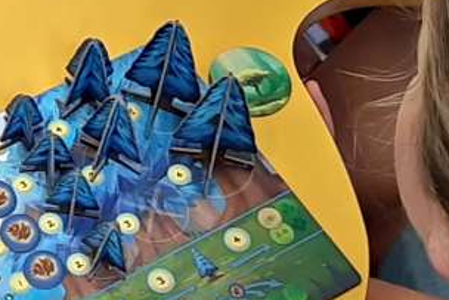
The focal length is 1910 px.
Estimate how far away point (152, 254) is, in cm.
110.5
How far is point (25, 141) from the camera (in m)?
1.132
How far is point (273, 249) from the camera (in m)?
1.110
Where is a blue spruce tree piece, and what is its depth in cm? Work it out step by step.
Location: (164, 73)
Edges: (149, 136), (175, 22)
Apparent size = √((175 − 149)² + (136 − 22)²) = 117 px
Real size ≈ 7.0 cm
Distance = focal length × real size ÷ apparent size = 1910 × 7.0 ÷ 117 = 114.3 cm
